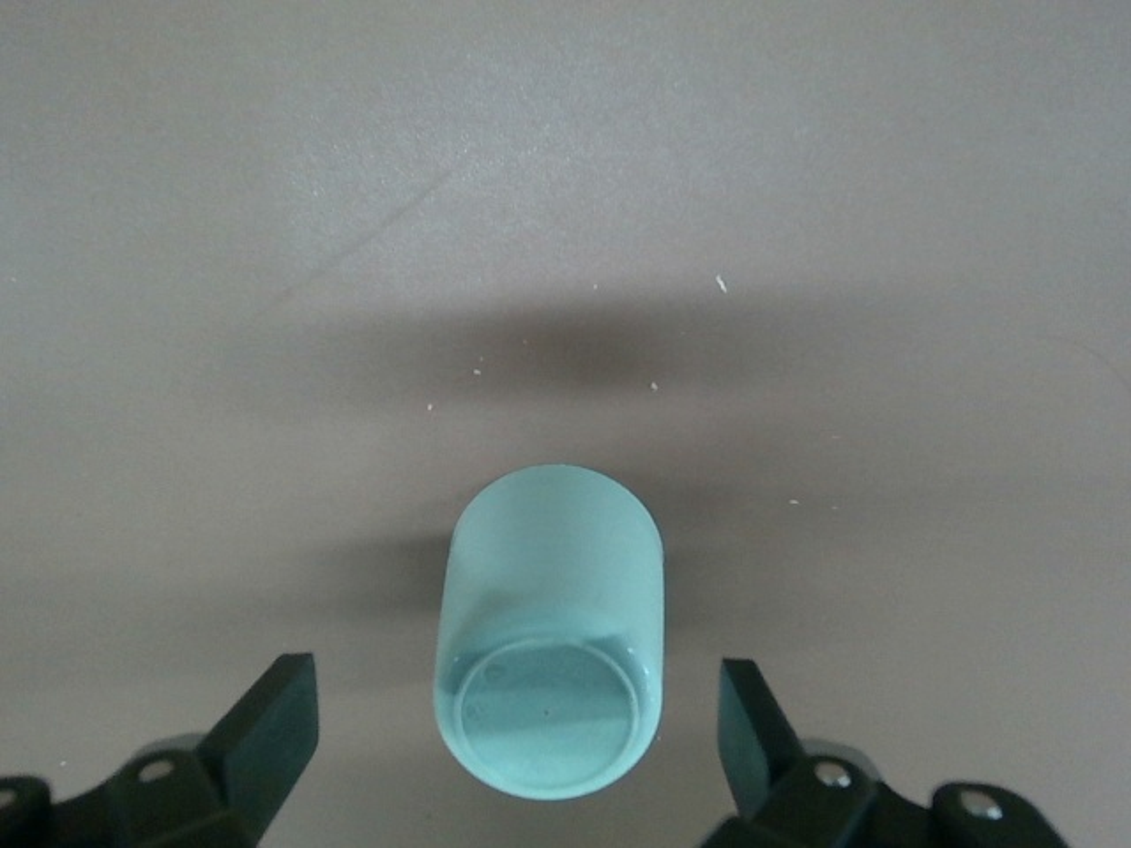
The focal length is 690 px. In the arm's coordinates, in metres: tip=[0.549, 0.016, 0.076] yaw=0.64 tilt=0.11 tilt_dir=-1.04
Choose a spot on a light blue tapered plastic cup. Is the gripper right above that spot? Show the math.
Light blue tapered plastic cup: pixel (552, 619)
Going straight down, the gripper lands at: (524, 675)
Offset right in the picture ≈ 0.007 m
Offset up in the picture ≈ 0.014 m
Picture right, in the arm's axes = (cos(yaw), sin(yaw)) = (cos(0.64), sin(0.64)) = (0.802, 0.597)
Picture up, in the arm's axes = (-sin(yaw), cos(yaw)) = (-0.597, 0.802)
Move = offset right × picture right + offset up × picture up = 0.007 × (0.802, 0.597) + 0.014 × (-0.597, 0.802) = (-0.003, 0.015) m
New position = tip + move = (0.549, 0.016) + (-0.003, 0.015) = (0.546, 0.031) m
Distance to move = √((-0.003)² + 0.015²) = 0.015 m
Lined up (within 0.02 m)? 0.015 < 0.02, so yes
